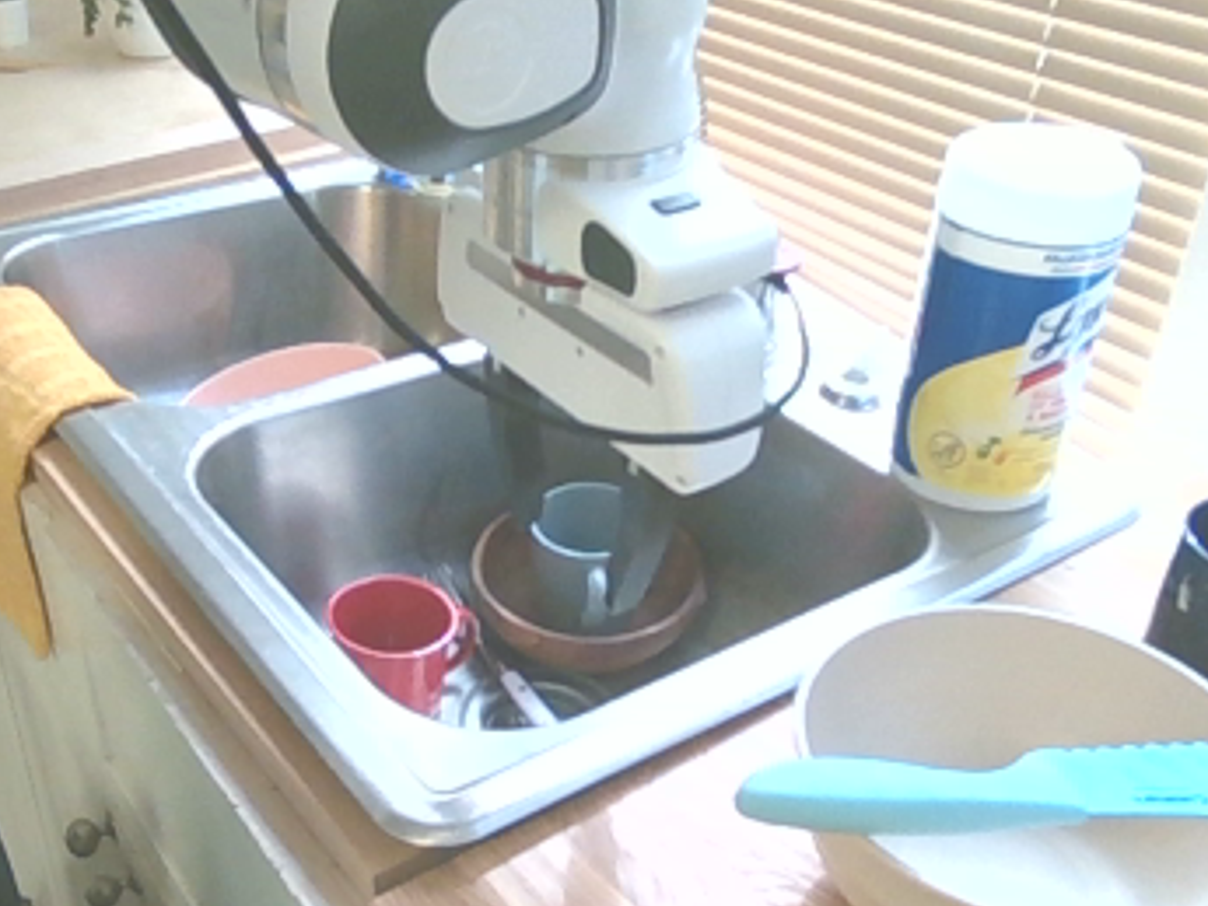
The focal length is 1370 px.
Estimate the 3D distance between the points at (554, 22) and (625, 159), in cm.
7.9
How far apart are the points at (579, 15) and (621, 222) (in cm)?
8.3
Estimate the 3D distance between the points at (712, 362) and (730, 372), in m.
0.010
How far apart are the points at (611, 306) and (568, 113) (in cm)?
8.4
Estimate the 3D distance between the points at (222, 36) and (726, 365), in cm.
22.4
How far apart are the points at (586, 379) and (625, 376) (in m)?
0.029
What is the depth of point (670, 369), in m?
0.524
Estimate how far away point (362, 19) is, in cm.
43.4
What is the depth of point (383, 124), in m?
0.454
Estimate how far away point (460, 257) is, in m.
0.652
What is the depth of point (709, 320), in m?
0.526
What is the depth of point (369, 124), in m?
0.455
